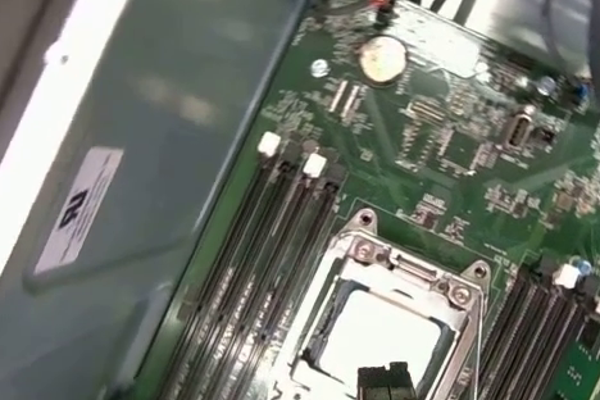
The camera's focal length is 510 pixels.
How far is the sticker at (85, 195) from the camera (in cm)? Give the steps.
Physical size ≈ 3.0 cm
Endpoints: (53, 268), (107, 148)
Size in pixels = √((107 − 53)² + (268 − 148)²) = 132 px
Distance = focal length × physical size / size in pixels = 510 × 3.0 / 132 = 11.6 cm
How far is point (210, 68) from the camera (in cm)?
15.5
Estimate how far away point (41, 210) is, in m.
0.079
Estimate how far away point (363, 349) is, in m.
0.217
